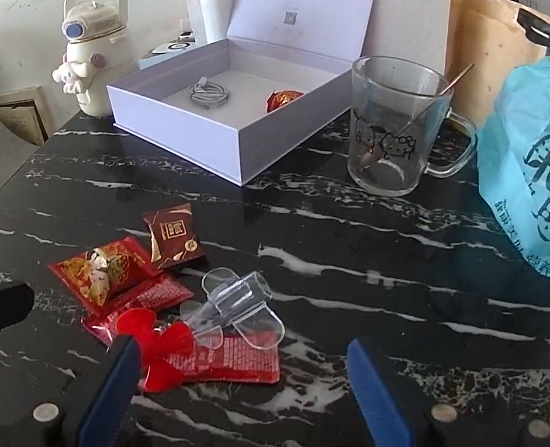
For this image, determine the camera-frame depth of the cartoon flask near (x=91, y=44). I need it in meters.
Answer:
0.358 meters
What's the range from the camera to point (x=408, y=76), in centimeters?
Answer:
30.0 centimeters
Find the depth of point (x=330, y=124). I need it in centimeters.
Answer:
41.8 centimeters
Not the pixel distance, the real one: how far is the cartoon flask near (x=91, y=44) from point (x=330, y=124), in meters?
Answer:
0.309 meters
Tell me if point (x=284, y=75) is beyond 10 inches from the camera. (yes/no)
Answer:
Yes
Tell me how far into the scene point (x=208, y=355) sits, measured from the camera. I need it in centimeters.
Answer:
20.4 centimeters
